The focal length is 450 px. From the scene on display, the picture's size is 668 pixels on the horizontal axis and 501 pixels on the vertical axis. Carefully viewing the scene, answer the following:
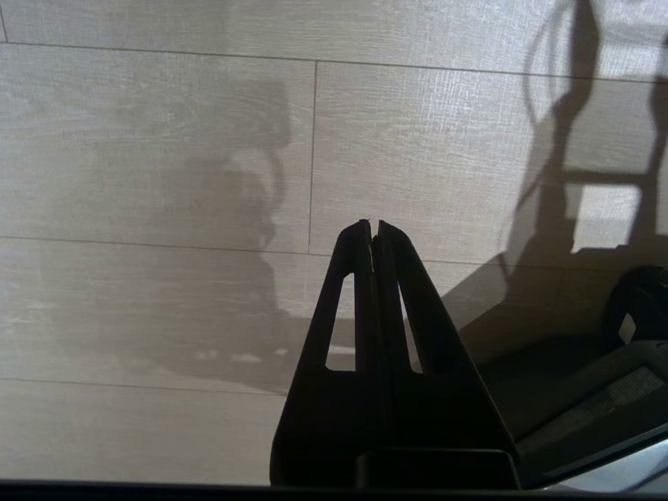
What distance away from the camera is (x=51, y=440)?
2.060 ft

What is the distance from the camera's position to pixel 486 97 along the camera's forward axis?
1.447 ft

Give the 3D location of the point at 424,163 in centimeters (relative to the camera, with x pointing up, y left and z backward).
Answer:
(9.0, -9.4, -46.7)

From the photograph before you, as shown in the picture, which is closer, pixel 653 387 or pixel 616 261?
pixel 653 387

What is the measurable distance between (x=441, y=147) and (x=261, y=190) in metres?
0.192

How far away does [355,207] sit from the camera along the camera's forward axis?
0.487m

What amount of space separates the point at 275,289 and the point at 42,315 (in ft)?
0.960

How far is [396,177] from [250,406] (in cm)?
35.4

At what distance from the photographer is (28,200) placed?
49.2 cm

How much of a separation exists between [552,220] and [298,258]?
0.279 m

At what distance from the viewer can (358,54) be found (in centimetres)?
42.9

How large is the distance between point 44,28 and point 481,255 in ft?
1.625

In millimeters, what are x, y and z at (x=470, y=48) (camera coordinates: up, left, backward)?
(190, -128, -424)

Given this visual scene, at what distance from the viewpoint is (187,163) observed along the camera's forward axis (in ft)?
1.548

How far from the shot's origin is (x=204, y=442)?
0.620m

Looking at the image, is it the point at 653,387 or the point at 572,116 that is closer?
the point at 653,387

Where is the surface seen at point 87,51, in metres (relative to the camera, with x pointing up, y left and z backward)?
(0.191, 0.236, -0.432)

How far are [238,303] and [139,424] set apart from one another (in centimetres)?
24.5

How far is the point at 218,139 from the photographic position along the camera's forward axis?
0.462 meters

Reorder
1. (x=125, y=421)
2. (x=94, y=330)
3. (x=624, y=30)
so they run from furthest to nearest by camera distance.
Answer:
(x=125, y=421)
(x=94, y=330)
(x=624, y=30)

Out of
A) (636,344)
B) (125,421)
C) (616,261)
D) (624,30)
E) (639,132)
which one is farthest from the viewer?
(125,421)

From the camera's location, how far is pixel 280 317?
540 millimetres

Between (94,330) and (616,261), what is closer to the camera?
(616,261)
